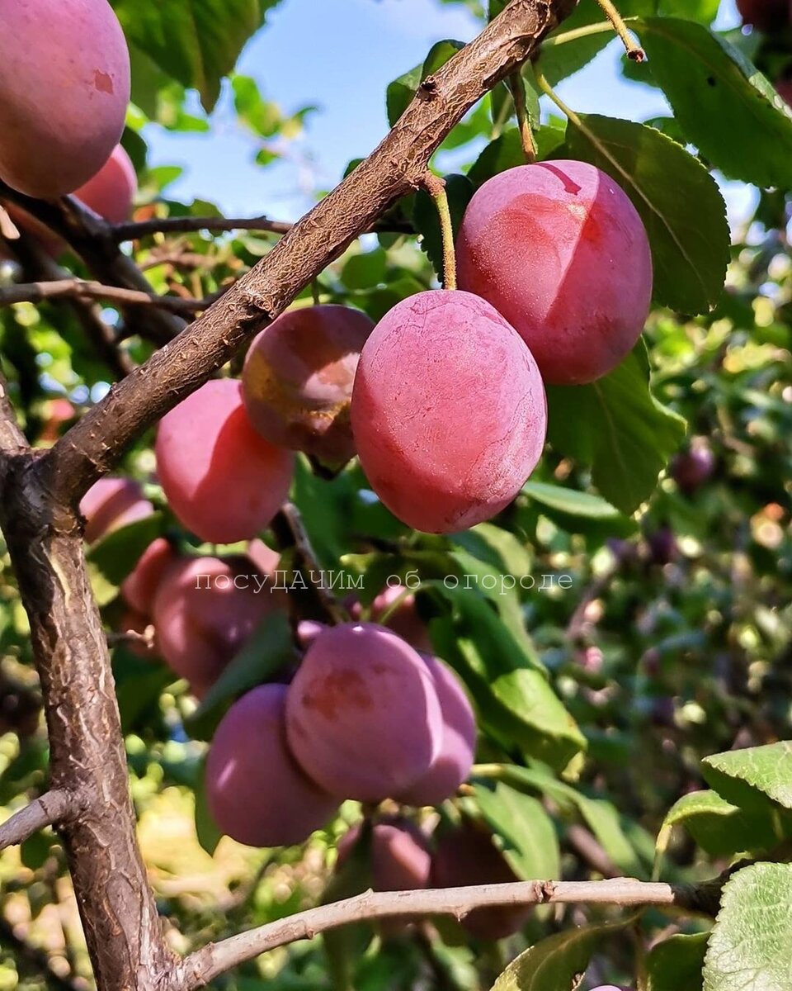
Q1. Next: overall length of the plum stem at (445, 227). Tell me briefly.
A1. About 0.021 m.

Q2. Is the plum at (446, 411)'s width bigger than 0.02 m?
A2. Yes

Q3. What's the z-distance of the plum at (446, 411) from the camera? Tell me briefly.
A3. Approximately 0.254 m.

Q4. If you stretched a string from the plum stem at (445, 227) straight to the green leaf at (663, 206), how long would it be? Tell me briefly.
A4. About 0.069 m apart.

Q5. What depth does the camera see the plum stem at (445, 227) at? Tell me briefly.
A5. The camera is 0.257 m from the plum stem at (445, 227).

